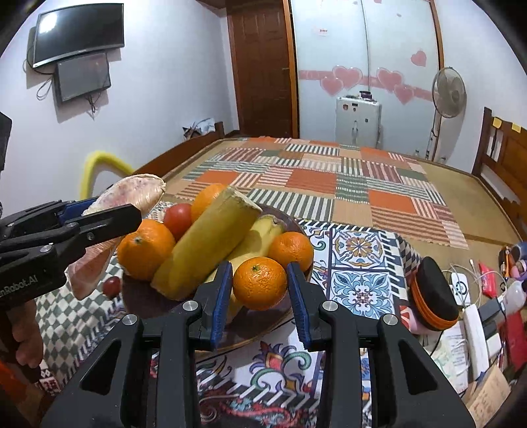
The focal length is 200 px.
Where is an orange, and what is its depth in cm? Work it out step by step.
Location: (260, 284)
Edge pixels: (259, 256), (259, 310)
Size in the image = 310 - 256 = 54 px
Physical size ~ 3.2 cm
Distance = focal length * physical size / size in the image = 200 * 3.2 / 54 = 11.9 cm
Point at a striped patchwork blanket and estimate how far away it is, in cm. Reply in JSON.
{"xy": [313, 184], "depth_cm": 71.7}
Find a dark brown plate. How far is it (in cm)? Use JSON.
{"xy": [263, 324], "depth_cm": 13.1}
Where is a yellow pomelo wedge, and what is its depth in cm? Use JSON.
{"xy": [204, 247], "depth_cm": 14.8}
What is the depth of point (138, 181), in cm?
12.6
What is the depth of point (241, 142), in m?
1.235
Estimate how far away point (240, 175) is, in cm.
83.6
